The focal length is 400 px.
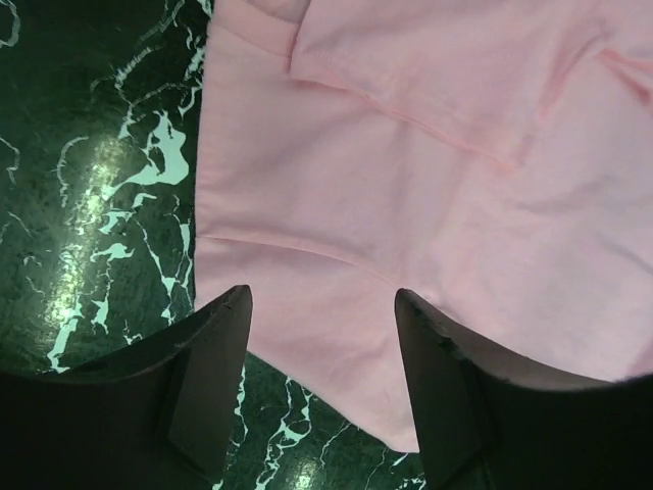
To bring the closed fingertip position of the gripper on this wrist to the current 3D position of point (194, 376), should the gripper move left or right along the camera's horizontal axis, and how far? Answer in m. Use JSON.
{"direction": "left", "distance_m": 0.029}

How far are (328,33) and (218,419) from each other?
8.31 inches

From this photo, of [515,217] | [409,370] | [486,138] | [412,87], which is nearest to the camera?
[409,370]

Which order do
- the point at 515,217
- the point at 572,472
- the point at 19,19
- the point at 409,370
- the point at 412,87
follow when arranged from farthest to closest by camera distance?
1. the point at 515,217
2. the point at 412,87
3. the point at 19,19
4. the point at 409,370
5. the point at 572,472

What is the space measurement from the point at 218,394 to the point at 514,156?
26.4 cm

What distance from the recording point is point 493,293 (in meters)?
0.314

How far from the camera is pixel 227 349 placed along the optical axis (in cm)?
11.9

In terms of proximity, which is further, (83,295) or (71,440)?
(83,295)

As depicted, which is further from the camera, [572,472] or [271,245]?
[271,245]

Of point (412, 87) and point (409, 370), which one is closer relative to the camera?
point (409, 370)

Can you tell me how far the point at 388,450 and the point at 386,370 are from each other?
0.079 metres

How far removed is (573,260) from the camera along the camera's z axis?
0.329 metres

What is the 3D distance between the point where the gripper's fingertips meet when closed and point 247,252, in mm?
114

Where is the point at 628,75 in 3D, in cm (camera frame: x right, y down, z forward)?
(22.7, -13.2, 29.8)

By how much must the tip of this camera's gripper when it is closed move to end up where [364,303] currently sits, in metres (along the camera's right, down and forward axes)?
(0.028, 0.020, 0.135)

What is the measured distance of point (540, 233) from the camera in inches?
12.24

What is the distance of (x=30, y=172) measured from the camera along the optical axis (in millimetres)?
206

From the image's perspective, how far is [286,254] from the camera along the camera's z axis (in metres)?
0.258

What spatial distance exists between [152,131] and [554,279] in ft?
1.046

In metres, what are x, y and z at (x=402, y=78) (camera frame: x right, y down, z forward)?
(0.047, -0.107, 0.248)

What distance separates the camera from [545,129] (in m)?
0.289

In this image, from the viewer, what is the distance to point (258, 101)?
0.229m

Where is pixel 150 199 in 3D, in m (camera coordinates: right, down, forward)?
(-0.102, -0.028, 0.227)

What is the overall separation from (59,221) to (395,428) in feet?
0.922

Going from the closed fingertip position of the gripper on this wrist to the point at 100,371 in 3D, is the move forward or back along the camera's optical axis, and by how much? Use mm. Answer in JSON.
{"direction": "back", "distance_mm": 78}

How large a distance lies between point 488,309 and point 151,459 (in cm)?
29.3

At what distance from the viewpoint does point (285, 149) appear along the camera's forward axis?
240 millimetres
